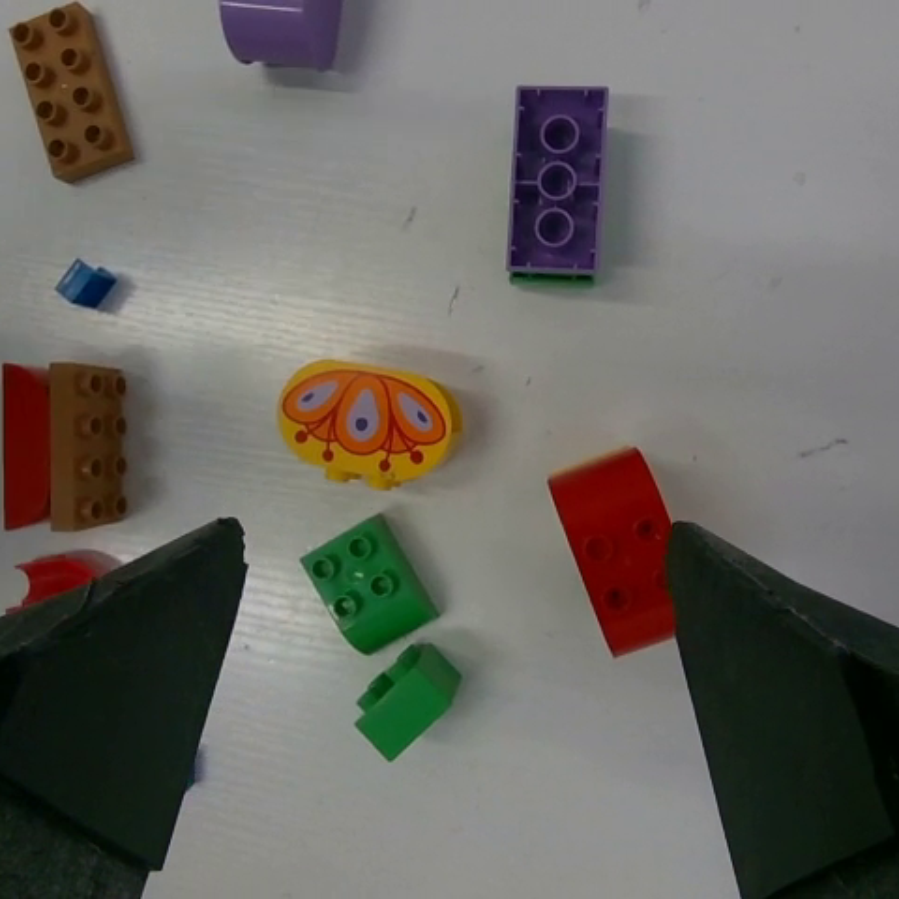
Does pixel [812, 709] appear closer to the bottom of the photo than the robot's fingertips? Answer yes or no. yes
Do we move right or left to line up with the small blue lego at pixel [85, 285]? left
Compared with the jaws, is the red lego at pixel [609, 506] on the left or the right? right
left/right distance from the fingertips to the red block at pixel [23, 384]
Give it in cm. left 16.5
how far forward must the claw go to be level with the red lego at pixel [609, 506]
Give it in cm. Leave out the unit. 5.2
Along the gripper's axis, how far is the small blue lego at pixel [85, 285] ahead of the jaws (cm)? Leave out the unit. 14.9
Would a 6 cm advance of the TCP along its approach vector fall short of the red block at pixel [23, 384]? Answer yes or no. yes
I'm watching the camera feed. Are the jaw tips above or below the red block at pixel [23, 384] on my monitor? below
